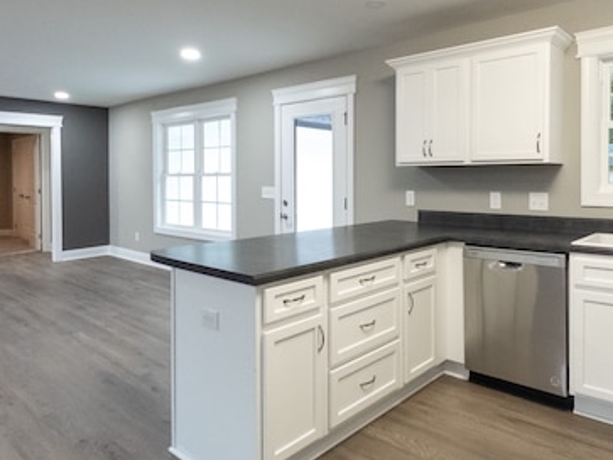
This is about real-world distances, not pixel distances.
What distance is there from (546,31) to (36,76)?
17.3 ft

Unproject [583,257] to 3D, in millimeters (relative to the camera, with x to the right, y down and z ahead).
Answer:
(1413, 142, 2492)

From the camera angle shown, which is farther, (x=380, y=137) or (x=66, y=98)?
(x=66, y=98)

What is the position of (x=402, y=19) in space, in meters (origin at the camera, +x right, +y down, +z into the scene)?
(0.70, -1.47, 3.70)

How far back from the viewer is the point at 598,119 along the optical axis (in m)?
3.05

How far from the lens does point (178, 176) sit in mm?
7161

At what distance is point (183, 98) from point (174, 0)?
11.0 feet

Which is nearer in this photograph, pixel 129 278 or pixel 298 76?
pixel 298 76

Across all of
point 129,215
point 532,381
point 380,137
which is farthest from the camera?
point 129,215

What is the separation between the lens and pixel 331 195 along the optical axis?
192 inches

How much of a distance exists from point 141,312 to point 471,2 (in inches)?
149

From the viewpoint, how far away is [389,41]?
4.24 m

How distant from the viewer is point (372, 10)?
11.7 feet

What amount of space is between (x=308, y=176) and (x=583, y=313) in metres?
3.12

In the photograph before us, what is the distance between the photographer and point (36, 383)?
3.29 metres

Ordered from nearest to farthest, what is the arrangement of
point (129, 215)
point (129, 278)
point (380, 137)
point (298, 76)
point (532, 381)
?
1. point (532, 381)
2. point (380, 137)
3. point (298, 76)
4. point (129, 278)
5. point (129, 215)

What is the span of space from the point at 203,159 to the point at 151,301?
6.83 feet

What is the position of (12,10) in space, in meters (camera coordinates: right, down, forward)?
(-1.94, -1.45, 3.84)

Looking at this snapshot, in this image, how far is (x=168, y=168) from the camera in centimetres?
734

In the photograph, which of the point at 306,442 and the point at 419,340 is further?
the point at 419,340

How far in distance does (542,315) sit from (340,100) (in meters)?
2.76

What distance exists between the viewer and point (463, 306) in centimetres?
303

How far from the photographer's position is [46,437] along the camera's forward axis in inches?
102
